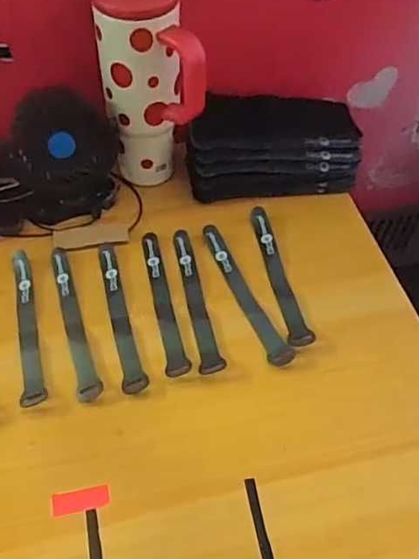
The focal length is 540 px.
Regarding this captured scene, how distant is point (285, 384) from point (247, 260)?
6.09 inches

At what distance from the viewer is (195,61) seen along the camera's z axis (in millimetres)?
559

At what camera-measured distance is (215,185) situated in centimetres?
67.3

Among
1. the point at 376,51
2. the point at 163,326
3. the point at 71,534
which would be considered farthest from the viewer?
the point at 376,51

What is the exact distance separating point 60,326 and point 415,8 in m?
0.555

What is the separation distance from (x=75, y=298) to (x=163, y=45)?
0.885ft

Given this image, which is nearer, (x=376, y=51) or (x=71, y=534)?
(x=71, y=534)

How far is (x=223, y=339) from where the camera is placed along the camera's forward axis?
1.831 feet

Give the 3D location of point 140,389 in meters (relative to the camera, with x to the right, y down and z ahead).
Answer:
(-0.069, 0.110, 0.517)

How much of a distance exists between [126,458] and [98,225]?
0.936 ft

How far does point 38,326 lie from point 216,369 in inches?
7.60

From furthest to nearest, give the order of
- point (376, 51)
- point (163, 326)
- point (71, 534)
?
point (376, 51)
point (163, 326)
point (71, 534)

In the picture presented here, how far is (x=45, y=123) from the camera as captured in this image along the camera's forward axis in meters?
0.598

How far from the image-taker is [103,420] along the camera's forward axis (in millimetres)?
499

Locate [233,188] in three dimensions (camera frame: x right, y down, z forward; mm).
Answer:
(27, -106, 683)

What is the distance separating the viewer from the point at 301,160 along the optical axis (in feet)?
2.230

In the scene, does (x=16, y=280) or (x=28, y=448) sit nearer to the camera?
(x=28, y=448)

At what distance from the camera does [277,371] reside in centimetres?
54.7

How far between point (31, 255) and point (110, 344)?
15.4cm

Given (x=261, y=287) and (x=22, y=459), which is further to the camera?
(x=261, y=287)

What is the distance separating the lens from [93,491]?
45.3 centimetres

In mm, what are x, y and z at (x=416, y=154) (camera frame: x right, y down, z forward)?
(319, -187, 886)

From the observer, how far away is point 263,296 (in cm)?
59.6
